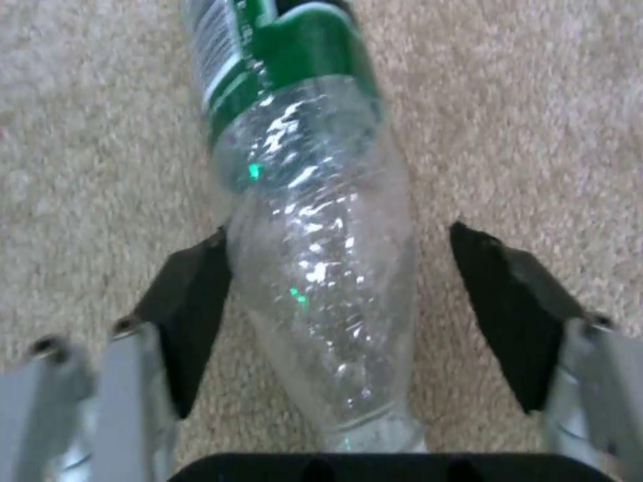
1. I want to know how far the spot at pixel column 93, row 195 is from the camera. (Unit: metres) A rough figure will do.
0.13m.
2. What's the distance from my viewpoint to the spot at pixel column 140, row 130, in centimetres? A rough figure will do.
14cm.
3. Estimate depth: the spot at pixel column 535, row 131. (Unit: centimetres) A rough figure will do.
14cm.
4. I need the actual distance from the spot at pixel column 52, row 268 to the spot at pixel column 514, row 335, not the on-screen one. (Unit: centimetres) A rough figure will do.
16cm.
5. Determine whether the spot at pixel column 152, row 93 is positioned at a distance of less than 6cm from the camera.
No.
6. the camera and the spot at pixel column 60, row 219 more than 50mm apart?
Yes.
